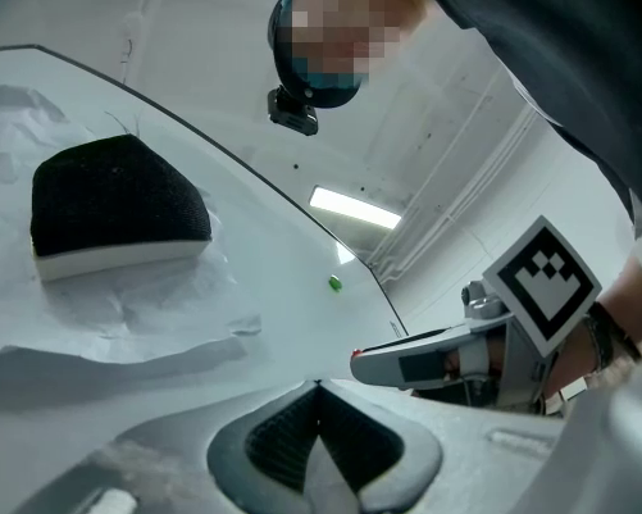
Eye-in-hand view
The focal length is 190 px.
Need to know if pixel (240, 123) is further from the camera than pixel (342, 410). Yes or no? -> yes
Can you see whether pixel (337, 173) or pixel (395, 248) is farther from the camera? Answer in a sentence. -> Pixel (395, 248) is deeper.
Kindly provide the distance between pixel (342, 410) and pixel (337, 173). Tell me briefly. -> Somewhere around 2.88 m.
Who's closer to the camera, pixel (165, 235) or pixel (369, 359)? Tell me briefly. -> Pixel (165, 235).
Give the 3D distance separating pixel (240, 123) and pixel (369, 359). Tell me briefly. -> Roughly 2.51 m.
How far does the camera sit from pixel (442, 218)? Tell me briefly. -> Somewhere near 2.57 m.
